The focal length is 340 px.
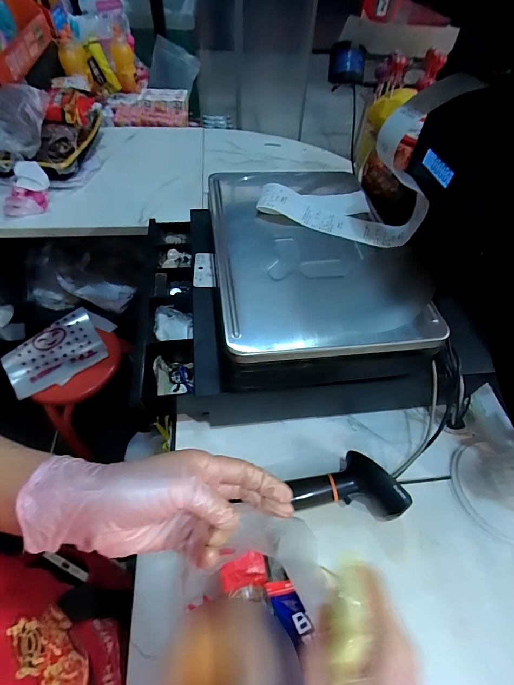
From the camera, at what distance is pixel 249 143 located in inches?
41.69

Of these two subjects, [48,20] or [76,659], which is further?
[48,20]

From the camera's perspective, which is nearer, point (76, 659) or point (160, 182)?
point (76, 659)

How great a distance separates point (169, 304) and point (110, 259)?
0.64 metres

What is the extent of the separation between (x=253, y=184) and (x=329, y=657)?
58.6 centimetres

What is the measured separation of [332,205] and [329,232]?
6.1cm

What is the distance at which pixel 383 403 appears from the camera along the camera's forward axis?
0.52 metres

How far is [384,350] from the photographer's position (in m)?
0.38

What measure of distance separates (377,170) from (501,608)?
2.082 ft

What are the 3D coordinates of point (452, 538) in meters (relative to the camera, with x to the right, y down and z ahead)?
(0.248, 0.249, 0.433)

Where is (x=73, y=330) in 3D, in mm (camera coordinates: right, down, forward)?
(-562, -37, 1043)

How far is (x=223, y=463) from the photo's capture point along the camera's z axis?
265 millimetres

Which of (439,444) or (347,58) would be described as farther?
(347,58)

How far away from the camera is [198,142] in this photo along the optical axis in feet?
3.46

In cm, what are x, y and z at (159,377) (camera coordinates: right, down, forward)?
(-14.0, 5.0, 49.0)

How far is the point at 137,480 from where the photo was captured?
220 millimetres

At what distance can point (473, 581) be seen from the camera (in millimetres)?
407

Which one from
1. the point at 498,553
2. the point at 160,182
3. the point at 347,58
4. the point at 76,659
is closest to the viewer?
the point at 76,659

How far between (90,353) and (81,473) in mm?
887

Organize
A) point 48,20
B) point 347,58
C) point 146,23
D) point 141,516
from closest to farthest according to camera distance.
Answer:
point 141,516 < point 347,58 < point 48,20 < point 146,23

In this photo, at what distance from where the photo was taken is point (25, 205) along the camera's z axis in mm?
782

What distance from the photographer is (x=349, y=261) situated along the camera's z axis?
18.15 inches

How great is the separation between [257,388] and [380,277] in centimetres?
23.3
